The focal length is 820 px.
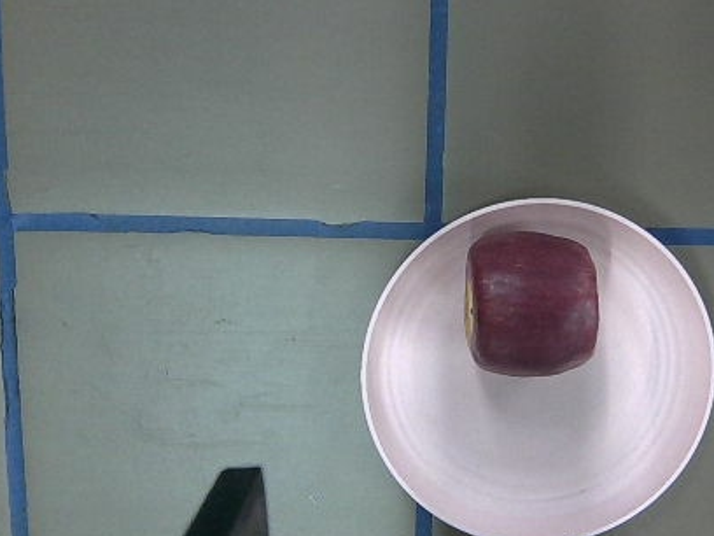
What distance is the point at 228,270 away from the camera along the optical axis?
18.70 inches

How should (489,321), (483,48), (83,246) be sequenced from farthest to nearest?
(83,246) → (483,48) → (489,321)

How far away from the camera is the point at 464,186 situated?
1.502ft

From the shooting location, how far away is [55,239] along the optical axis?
0.480 metres

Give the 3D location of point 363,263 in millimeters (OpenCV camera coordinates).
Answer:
(4, -2, 469)

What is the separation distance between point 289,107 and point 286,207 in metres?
0.055

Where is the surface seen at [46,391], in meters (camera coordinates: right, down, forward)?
(-0.178, 0.071, 0.493)

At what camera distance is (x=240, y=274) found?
475mm

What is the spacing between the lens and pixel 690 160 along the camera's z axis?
0.445 metres

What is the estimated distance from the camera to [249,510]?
0.135 meters

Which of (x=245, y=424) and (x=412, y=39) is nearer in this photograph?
(x=412, y=39)

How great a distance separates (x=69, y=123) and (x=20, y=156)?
0.109 feet

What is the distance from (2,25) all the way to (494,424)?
348 millimetres

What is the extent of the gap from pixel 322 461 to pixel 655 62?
0.976 feet

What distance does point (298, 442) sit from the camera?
487mm

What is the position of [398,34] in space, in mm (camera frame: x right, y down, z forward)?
(23, -127, 449)

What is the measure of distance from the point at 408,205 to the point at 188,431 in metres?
0.185

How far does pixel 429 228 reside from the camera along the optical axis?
0.463m

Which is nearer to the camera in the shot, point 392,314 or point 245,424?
point 392,314

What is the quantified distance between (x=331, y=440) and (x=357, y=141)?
175mm

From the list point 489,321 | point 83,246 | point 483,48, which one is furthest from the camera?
point 83,246

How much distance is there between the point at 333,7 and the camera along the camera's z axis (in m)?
0.450

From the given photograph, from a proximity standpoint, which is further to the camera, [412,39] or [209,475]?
[209,475]
